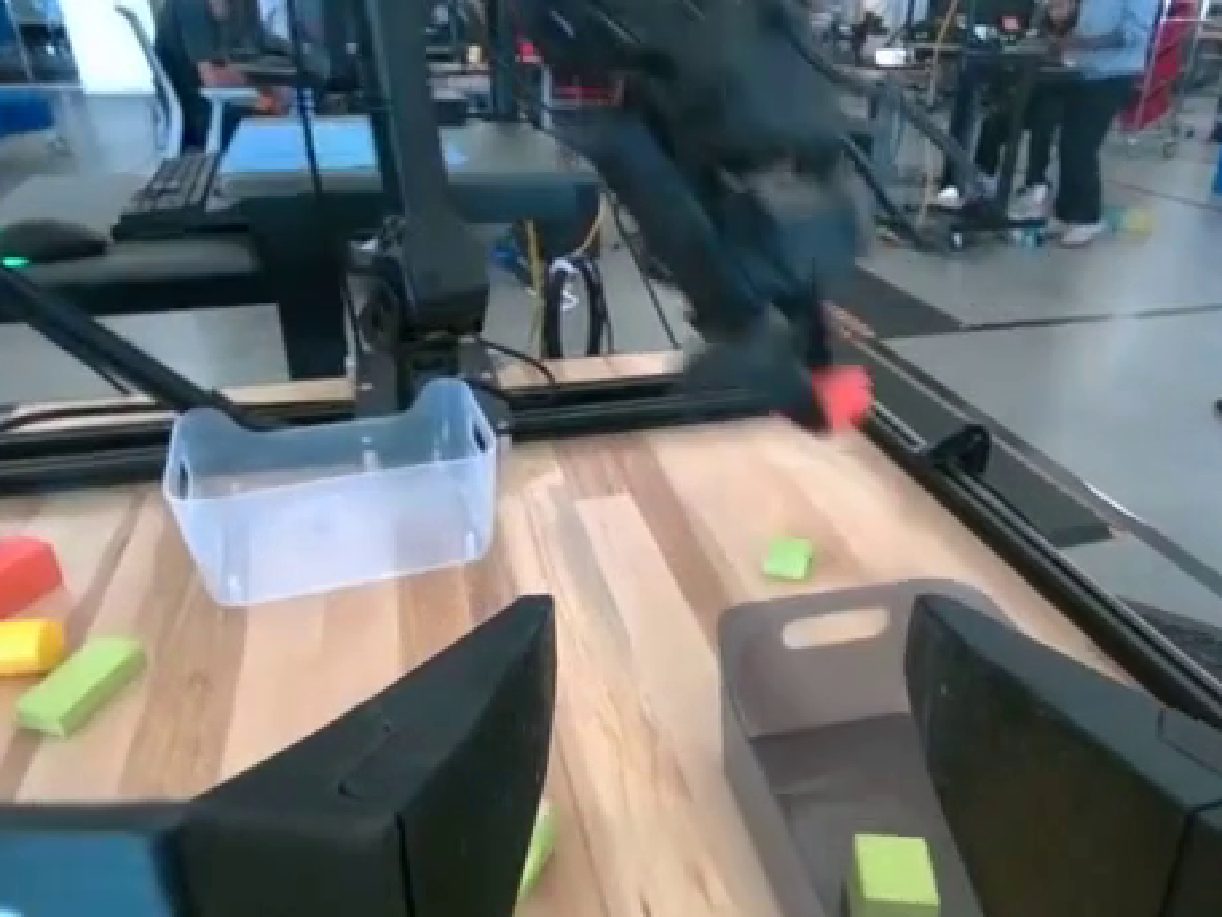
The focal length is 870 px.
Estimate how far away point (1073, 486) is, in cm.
238.7
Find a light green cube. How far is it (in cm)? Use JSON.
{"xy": [786, 564], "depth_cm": 57.2}
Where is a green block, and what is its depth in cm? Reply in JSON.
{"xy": [893, 886], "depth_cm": 33.6}
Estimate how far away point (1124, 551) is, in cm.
212.5
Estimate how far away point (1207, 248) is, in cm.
469.3
